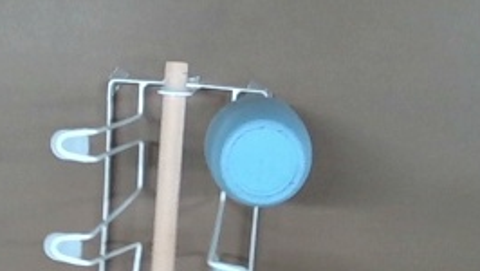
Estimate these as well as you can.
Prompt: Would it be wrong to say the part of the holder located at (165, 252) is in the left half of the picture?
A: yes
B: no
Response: B: no

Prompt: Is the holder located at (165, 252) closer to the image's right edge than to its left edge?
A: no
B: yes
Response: A: no

